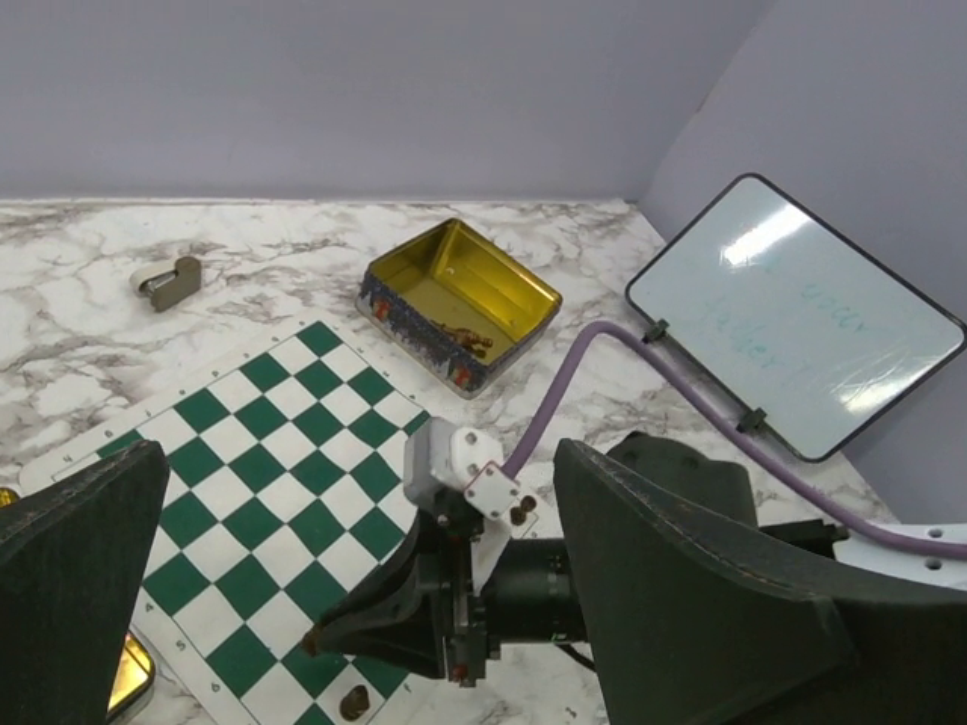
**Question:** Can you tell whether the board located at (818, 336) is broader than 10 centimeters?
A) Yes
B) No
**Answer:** A) Yes

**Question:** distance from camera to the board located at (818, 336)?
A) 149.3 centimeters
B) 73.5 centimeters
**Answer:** B) 73.5 centimeters

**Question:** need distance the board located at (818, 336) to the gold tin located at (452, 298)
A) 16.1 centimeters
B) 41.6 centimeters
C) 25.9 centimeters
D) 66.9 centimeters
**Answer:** B) 41.6 centimeters

